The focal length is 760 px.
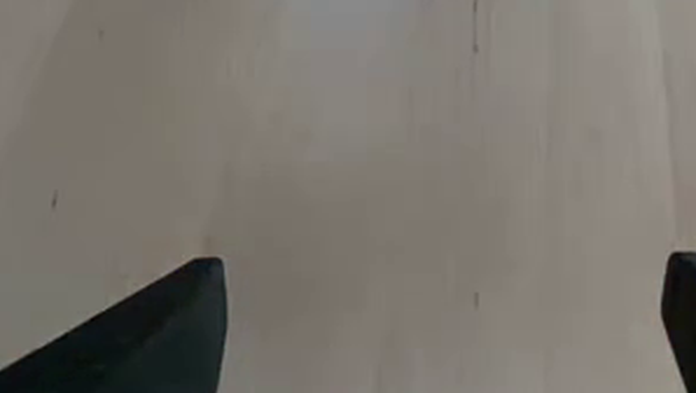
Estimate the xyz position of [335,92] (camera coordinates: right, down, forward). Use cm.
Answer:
(-0.3, -2.9, 21.0)

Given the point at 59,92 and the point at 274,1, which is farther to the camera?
the point at 274,1

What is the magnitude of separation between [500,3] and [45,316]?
0.547 feet

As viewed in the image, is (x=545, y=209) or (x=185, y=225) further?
(x=545, y=209)

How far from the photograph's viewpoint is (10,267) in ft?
0.536

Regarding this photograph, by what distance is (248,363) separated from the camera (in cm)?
17.3

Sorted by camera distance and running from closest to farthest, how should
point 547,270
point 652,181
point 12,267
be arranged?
point 12,267 → point 547,270 → point 652,181

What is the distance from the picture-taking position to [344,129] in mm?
207

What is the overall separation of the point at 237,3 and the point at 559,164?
105 mm

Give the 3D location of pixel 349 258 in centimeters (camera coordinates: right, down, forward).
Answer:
(0.0, 1.5, 19.2)

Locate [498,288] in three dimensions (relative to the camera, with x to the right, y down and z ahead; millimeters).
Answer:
(40, 24, 204)

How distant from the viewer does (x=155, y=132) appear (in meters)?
0.187

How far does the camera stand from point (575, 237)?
8.66 inches

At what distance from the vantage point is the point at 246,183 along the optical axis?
19.0 centimetres

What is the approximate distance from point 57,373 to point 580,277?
0.169 meters

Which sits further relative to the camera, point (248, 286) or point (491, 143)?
point (491, 143)

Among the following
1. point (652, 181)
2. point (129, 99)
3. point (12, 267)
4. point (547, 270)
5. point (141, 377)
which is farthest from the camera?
point (652, 181)

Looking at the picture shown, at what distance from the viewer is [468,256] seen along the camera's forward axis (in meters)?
0.205

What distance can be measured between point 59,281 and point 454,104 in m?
0.118

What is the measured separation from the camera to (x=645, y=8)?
0.896ft

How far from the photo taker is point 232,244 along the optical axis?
0.600ft
